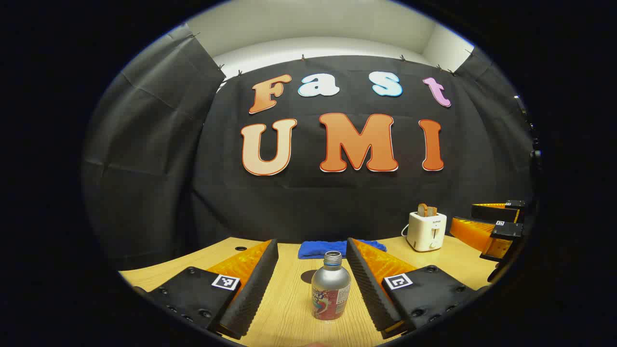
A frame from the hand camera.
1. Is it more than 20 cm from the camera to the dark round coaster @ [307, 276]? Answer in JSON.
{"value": true}
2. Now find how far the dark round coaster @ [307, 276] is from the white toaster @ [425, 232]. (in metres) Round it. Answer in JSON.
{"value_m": 0.46}
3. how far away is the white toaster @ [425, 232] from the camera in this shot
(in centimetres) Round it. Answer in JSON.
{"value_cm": 42}
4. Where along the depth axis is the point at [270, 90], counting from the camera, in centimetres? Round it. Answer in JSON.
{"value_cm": 87}
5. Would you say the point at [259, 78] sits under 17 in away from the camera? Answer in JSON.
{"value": false}
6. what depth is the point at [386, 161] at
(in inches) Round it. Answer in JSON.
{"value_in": 26}
